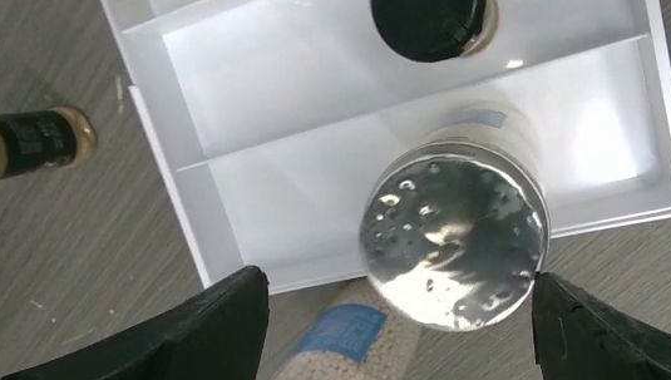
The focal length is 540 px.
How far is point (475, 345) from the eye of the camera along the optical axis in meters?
0.327

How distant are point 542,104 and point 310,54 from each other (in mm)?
133

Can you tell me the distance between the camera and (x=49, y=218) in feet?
1.365

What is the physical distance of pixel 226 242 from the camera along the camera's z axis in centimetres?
35.5

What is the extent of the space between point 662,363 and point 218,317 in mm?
82

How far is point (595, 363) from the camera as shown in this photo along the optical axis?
91mm

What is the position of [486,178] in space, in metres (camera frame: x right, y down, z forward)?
(0.043, -0.003, 0.150)

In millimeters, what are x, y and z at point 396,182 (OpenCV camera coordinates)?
(19, -2, 160)

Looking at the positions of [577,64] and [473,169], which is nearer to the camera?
[473,169]

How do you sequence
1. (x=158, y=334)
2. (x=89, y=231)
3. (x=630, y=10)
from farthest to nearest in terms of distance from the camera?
(x=89, y=231) > (x=630, y=10) > (x=158, y=334)

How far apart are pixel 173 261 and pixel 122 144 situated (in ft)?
0.277

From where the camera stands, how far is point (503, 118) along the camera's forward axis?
27.1cm

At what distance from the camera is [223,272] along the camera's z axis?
1.134ft

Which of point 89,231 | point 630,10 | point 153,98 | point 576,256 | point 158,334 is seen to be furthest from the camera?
point 89,231

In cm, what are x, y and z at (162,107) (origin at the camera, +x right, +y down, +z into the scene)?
(-9.8, -4.7, 33.0)

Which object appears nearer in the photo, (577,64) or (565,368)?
(565,368)

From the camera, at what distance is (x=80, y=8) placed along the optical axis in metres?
0.365

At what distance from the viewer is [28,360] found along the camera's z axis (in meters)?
0.460

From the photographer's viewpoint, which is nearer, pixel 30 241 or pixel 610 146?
pixel 610 146

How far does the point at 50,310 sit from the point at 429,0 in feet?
1.267

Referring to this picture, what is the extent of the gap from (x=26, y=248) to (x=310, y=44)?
273 millimetres

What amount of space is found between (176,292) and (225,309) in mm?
295

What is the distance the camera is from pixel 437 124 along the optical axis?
30.2 cm
